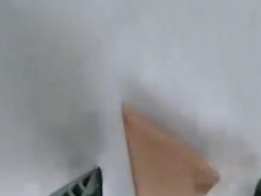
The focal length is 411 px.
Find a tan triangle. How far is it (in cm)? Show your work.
Position in the image: (167, 175)
Opposite edges: (133, 181), (212, 167)
Size in pixels = √((212 - 133)² + (181 - 167)²) = 80 px
Actual size ≈ 2.5 cm
Distance = focal length × actual size / size in pixels = 411 × 2.5 / 80 = 12.8 cm
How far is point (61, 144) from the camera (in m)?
0.130
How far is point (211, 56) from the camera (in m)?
0.119
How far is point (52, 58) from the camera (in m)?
0.120
